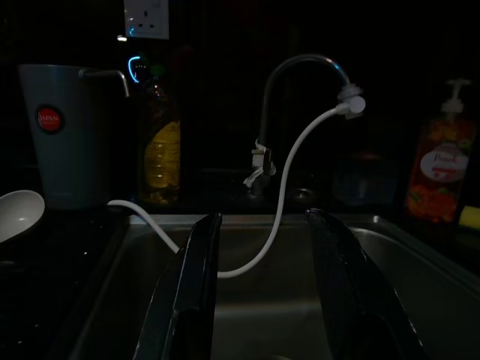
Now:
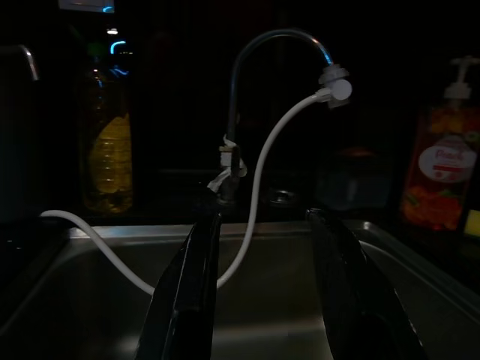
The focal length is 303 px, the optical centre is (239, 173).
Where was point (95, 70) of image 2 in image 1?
[156, 86]
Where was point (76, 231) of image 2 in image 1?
[135, 218]
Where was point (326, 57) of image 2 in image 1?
[344, 77]
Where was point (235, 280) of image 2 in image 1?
[264, 262]
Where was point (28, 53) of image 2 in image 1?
[123, 76]
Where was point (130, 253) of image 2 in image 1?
[181, 237]
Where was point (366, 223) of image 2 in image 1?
[375, 217]
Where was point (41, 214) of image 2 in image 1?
[108, 203]
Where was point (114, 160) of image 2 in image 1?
[164, 159]
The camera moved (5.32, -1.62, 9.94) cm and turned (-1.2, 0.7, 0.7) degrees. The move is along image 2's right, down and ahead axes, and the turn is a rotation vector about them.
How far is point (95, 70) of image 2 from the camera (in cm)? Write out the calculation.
Match in image 1: (156, 86)
Lens distortion: small
Without the rotation = (156, 86) rotated by (1.2, -0.7, -0.7) degrees = (150, 80)
Shift in x = 150 - 95 = 55 px
Pixels from centre = 150 - 239 = -89 px
Depth = (focal length × move right - pixels from centre × move ahead) / shift = (303 × 5.32 - (-89) × 9.94) / 55 = (1611.96 - (-884.66)) / 55 = 2496.62 / 55 = 45.4 cm
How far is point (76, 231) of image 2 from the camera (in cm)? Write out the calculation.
Match in image 1: (135, 218)
Lens distortion: small
Without the rotation = (135, 218) rotated by (1.2, -0.7, -0.7) degrees = (132, 213)
Shift in x = 132 - 76 = 56 px
Pixels from centre = 132 - 239 = -107 px
Depth = (focal length × move right - pixels from centre × move ahead) / shift = (303 × 5.32 - (-107) × 9.94) / 56 = (1611.96 - (-1063.58)) / 56 = 2675.54 / 56 = 47.8 cm
